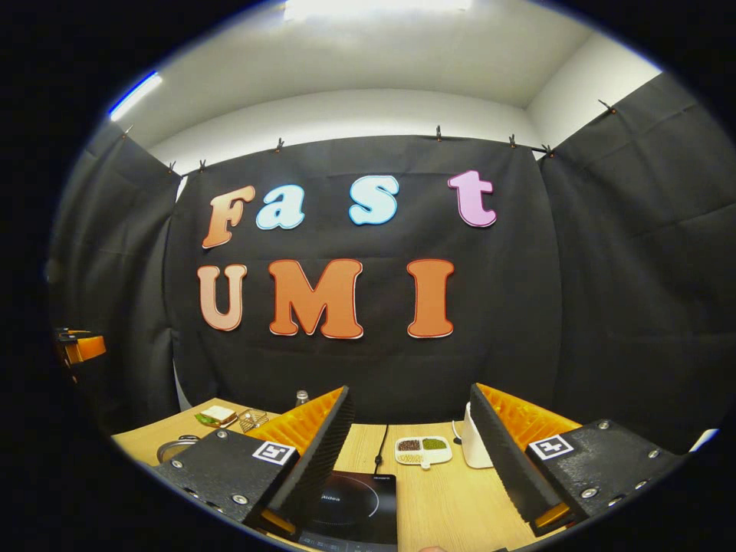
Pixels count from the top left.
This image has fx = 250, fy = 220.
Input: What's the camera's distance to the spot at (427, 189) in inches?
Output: 35.2
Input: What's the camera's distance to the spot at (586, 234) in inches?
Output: 25.4
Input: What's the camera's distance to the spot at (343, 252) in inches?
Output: 34.8
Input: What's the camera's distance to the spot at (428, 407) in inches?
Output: 30.4
